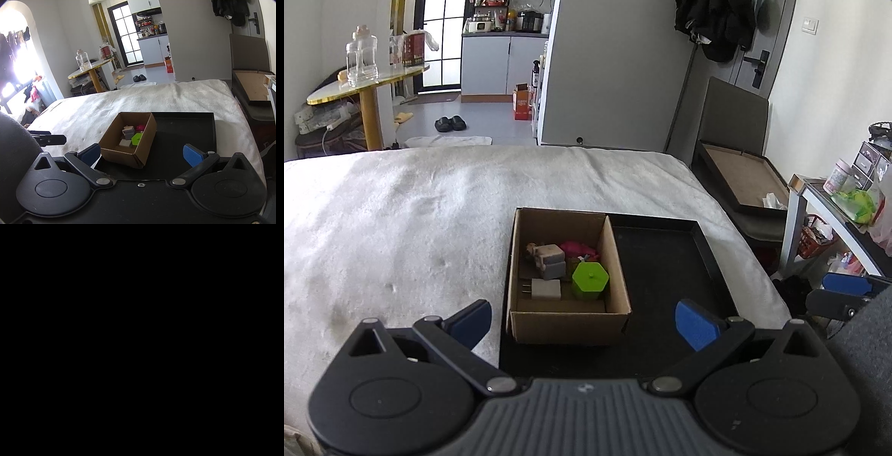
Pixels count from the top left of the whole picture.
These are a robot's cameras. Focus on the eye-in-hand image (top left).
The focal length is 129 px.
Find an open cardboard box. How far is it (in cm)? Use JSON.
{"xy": [119, 155], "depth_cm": 36.6}
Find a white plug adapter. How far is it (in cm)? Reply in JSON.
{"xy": [125, 143], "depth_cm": 47.6}
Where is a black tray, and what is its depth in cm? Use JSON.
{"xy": [186, 131], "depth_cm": 47.4}
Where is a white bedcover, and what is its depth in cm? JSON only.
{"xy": [172, 98], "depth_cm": 71.1}
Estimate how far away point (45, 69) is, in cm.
142.8
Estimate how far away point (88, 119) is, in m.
0.751
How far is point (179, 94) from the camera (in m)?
0.725
